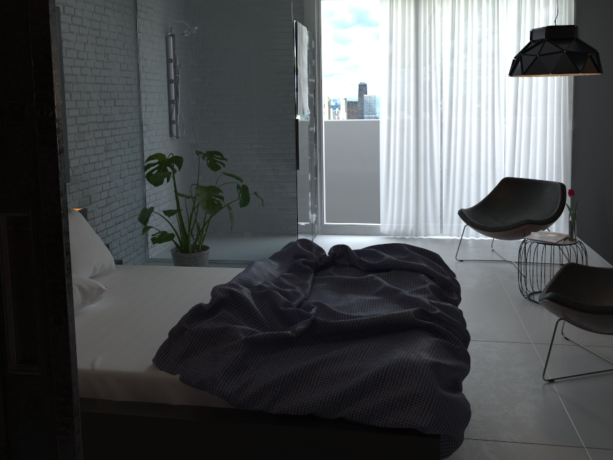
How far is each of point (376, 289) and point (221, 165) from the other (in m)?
2.77

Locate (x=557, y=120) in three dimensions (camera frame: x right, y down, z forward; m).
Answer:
(2.43, -1.05, 5.87)

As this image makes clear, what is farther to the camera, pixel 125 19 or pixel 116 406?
pixel 125 19

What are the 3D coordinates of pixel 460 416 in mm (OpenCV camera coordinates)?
(528, 631, 2182)

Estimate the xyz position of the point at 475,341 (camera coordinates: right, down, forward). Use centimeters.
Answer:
(100, 65, 371)

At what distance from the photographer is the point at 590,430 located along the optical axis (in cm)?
276

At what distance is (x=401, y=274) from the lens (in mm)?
3061

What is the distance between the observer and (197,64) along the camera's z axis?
517 cm

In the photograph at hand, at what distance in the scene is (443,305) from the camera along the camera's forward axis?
275cm

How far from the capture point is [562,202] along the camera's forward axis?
16.7 feet

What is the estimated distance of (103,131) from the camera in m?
4.71

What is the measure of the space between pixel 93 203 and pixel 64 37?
4.05ft

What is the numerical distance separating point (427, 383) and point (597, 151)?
3.79m

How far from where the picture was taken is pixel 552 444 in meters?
2.66

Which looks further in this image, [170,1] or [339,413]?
[170,1]

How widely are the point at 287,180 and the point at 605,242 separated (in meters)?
2.64

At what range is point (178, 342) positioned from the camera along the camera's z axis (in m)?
2.41

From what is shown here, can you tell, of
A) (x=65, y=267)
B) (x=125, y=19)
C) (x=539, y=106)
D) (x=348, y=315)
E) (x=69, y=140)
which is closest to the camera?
(x=65, y=267)

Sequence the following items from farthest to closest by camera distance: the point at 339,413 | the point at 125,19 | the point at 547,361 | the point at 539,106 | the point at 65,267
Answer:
the point at 539,106, the point at 125,19, the point at 547,361, the point at 339,413, the point at 65,267

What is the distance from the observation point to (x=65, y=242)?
993 mm

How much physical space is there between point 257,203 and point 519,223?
2.17m

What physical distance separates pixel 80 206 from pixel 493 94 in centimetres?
391

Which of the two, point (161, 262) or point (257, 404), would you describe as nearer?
point (257, 404)
